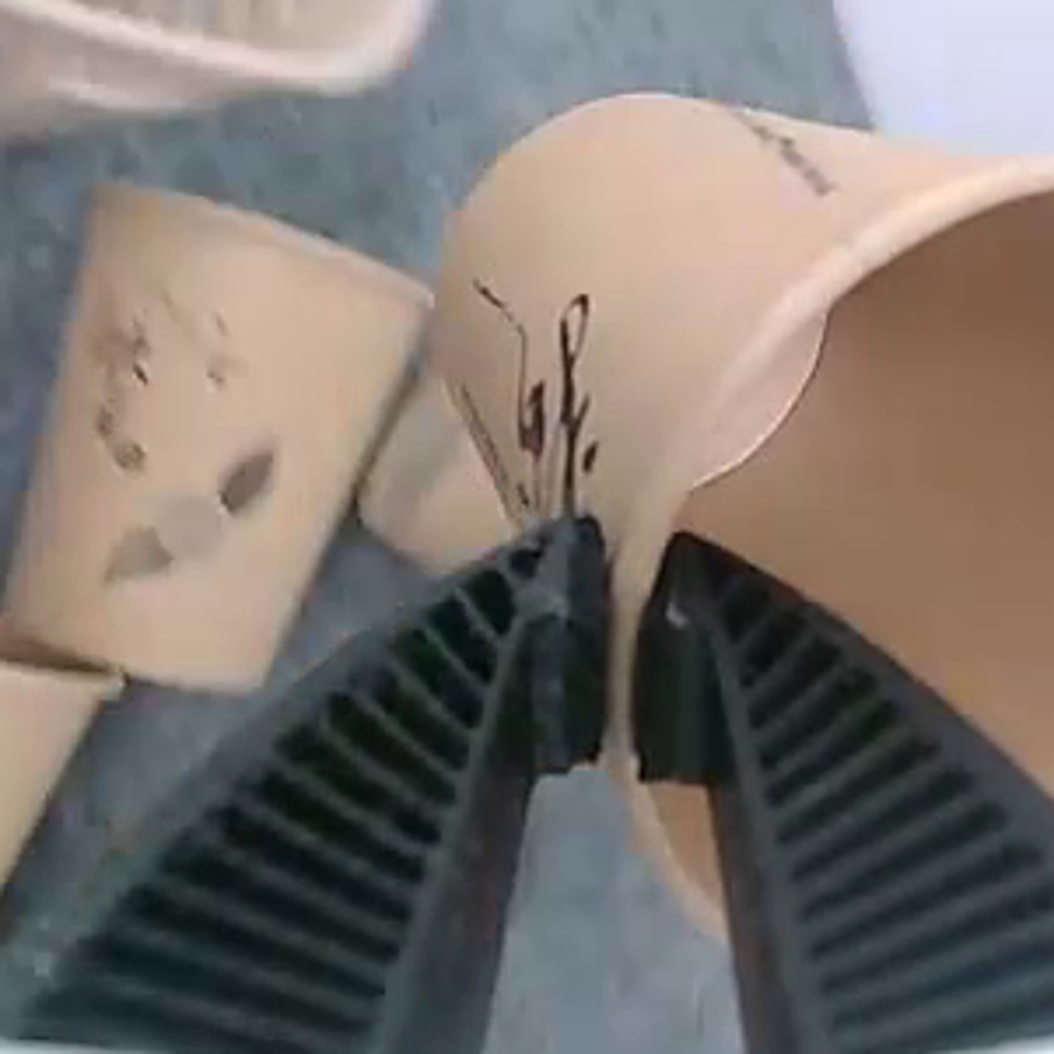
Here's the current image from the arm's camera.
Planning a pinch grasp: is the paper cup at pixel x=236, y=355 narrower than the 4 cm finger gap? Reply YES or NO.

NO

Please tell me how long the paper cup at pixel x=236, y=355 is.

Approx. 8.7 cm

